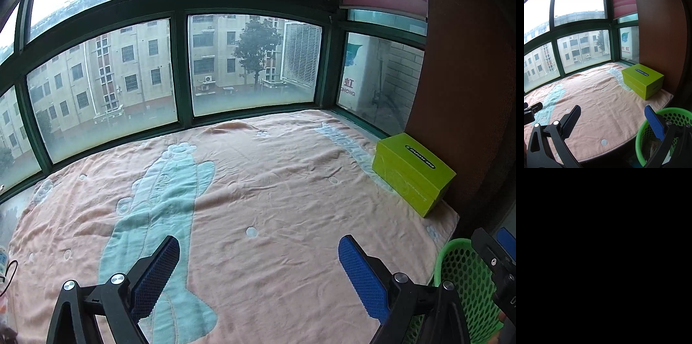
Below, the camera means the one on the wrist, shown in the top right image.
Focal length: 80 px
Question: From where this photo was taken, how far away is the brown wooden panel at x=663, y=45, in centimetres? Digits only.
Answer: 28.6

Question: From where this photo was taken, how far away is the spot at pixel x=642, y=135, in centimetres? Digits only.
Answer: 20.7

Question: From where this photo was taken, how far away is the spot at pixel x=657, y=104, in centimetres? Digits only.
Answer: 30.6

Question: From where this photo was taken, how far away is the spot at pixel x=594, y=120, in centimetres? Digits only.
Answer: 29.7

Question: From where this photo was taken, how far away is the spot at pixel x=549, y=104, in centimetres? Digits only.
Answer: 39.8

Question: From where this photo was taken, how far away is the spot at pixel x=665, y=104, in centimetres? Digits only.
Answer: 29.0

